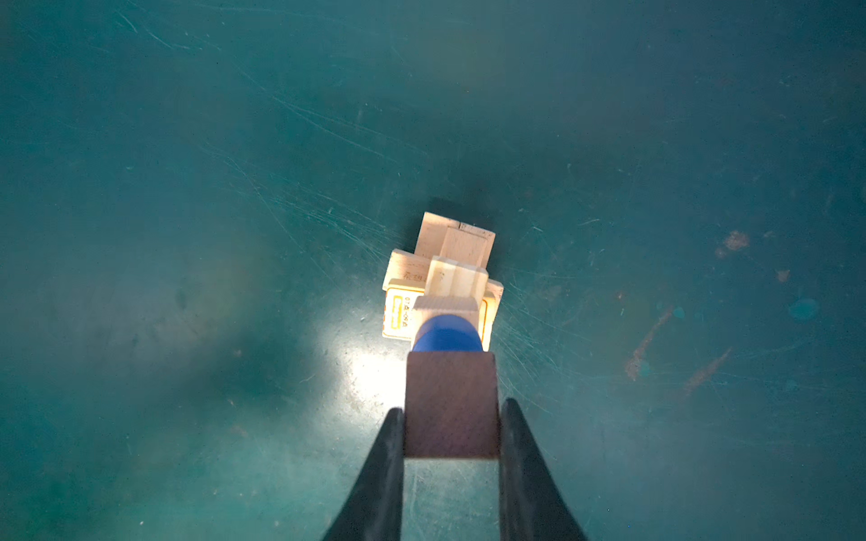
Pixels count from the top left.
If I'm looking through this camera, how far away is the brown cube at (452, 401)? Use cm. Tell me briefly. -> From the lens, the brown cube at (452, 401) is about 8.7cm away.
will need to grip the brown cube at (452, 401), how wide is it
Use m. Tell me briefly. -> The physical width of the brown cube at (452, 401) comes out to 0.026m.
